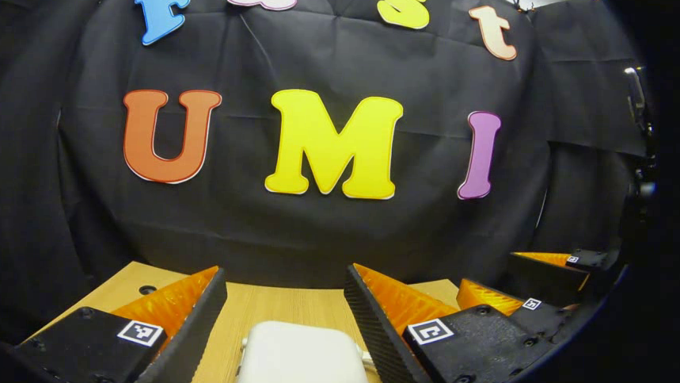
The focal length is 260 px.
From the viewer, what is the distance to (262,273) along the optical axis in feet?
2.17

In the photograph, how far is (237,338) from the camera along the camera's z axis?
1.359 ft

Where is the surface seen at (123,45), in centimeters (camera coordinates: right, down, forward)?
(-61.7, -47.6, 40.4)

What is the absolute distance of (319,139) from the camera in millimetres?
599

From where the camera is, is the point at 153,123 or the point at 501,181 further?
the point at 501,181

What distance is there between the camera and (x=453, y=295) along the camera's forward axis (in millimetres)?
689

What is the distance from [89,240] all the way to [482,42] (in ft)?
5.04

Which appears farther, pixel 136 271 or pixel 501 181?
pixel 501 181

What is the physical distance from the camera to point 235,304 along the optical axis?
53.2 centimetres

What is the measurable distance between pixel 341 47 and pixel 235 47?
0.925ft

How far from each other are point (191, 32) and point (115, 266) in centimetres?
89.4

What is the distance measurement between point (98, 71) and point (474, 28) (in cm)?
122.7

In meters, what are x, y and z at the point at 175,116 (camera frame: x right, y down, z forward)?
(-0.416, -0.212, 0.513)

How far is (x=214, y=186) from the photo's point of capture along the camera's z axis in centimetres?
57.8

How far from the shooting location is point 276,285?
680 millimetres

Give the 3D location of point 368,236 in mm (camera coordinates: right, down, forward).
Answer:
(82, 144, 693)

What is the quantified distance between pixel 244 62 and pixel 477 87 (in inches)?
27.42

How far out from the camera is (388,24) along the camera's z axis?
1.855 ft

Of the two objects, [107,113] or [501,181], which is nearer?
[107,113]

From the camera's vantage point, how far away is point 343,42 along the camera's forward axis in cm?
55.7

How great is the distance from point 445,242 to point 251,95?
2.492 feet
